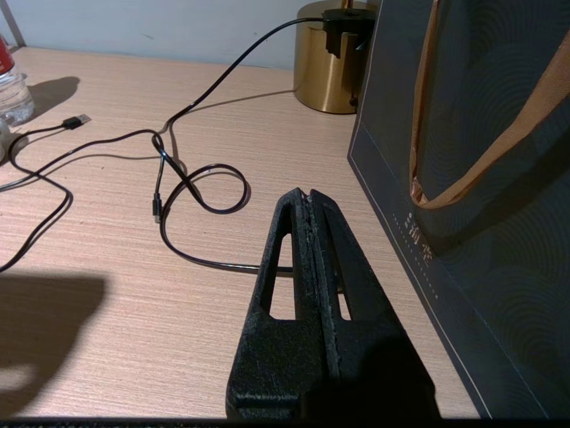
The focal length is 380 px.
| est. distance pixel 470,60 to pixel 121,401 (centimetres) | 30.0 |
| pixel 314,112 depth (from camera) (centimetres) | 50.4 |
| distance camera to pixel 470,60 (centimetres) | 21.7 |
